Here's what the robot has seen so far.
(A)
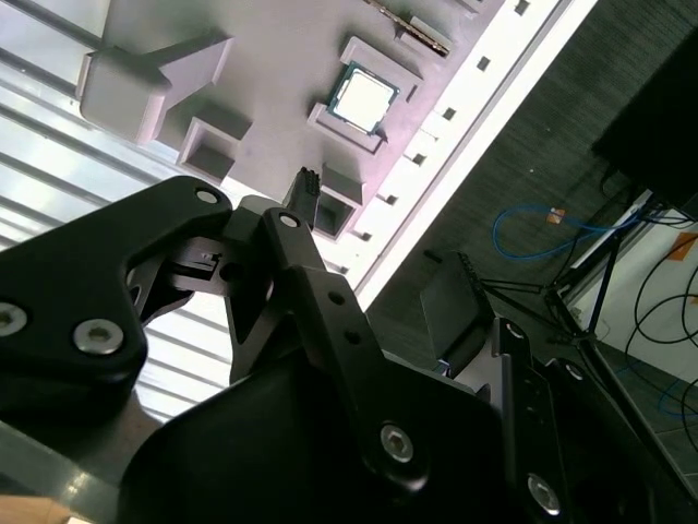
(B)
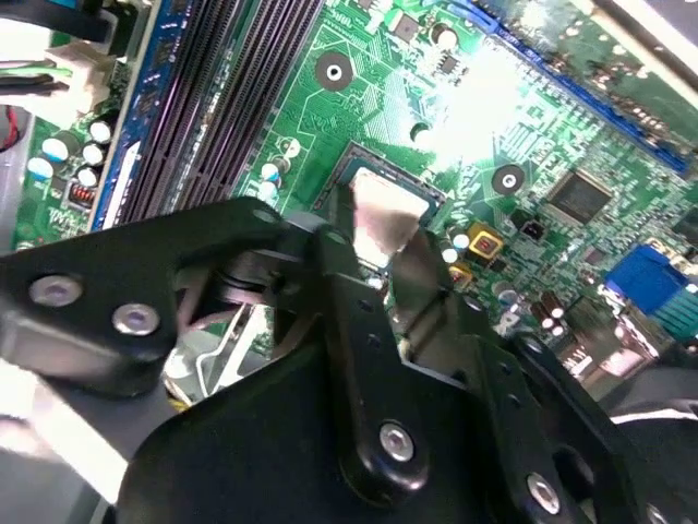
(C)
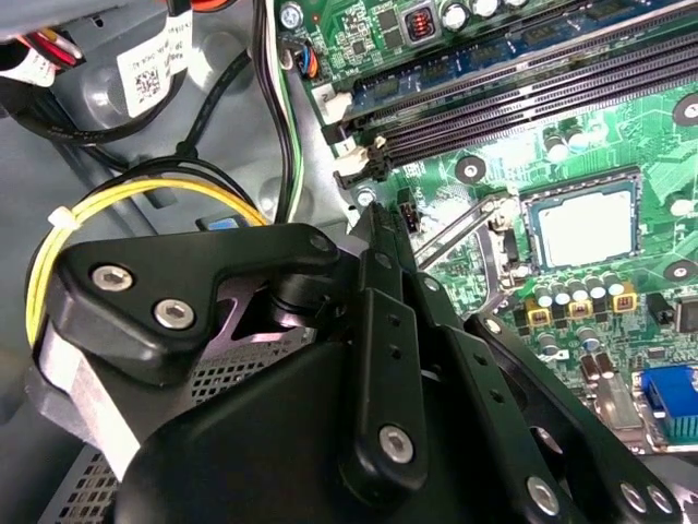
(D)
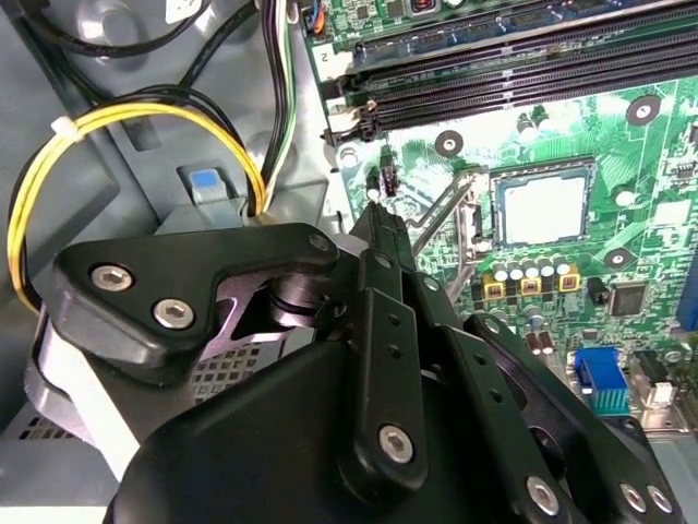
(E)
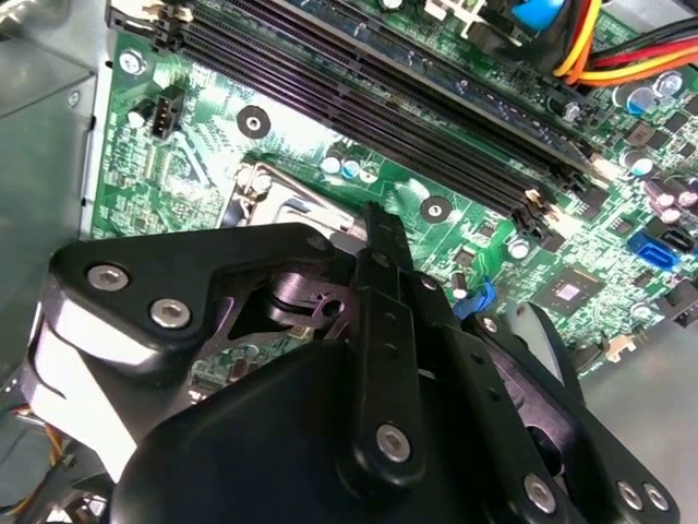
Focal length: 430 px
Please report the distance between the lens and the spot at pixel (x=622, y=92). Roughly 13.6 cm.
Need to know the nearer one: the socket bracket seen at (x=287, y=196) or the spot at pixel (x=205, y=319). The spot at pixel (x=205, y=319).
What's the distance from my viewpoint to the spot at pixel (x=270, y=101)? Roughly 14.9 cm.
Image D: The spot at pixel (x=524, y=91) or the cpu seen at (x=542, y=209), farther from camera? The cpu seen at (x=542, y=209).
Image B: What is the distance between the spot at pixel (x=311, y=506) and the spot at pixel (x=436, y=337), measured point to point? Roughly 7.0 cm.
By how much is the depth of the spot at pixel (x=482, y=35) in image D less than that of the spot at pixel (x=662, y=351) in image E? 6.3 cm.
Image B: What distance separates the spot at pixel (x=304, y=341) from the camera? Roughly 8.9 cm.
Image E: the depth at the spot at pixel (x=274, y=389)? Roughly 7.1 cm.
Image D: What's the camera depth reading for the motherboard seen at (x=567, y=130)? Roughly 17.7 cm.
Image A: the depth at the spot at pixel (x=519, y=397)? Roughly 8.8 cm.
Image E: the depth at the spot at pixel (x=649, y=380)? Roughly 20.5 cm.
